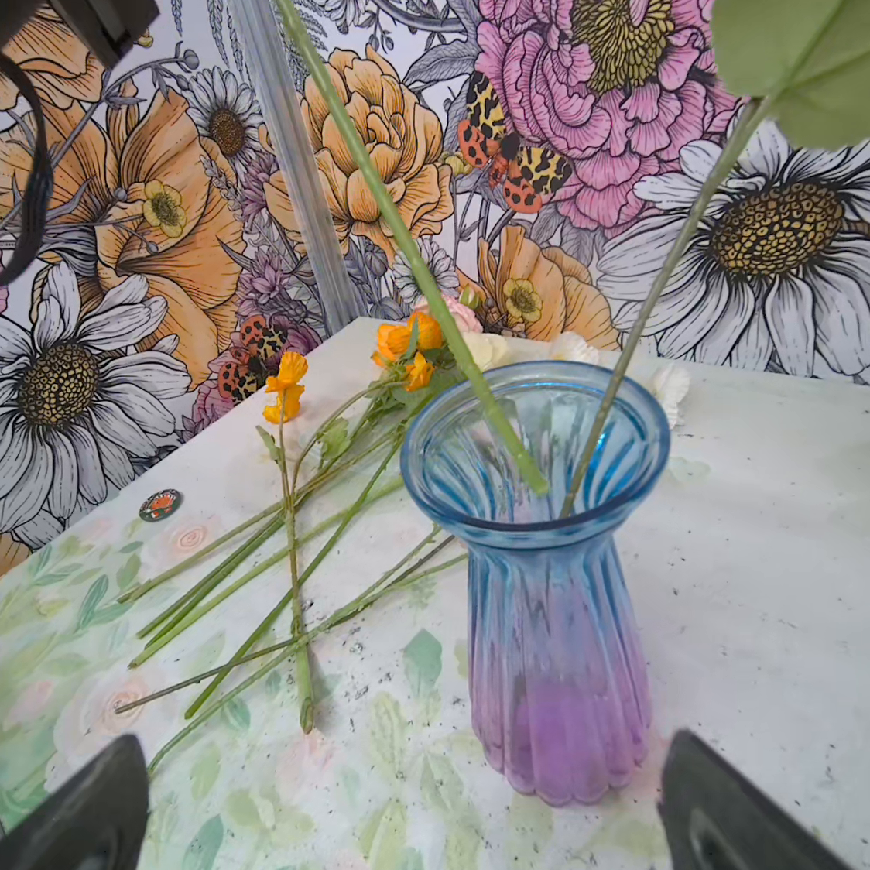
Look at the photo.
Q: Would moving the gripper right in the camera's view bring it closer to the vase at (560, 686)?
A: yes
Q: If the vase switched sides relative to the gripper, would it end up on the camera's right?
A: no
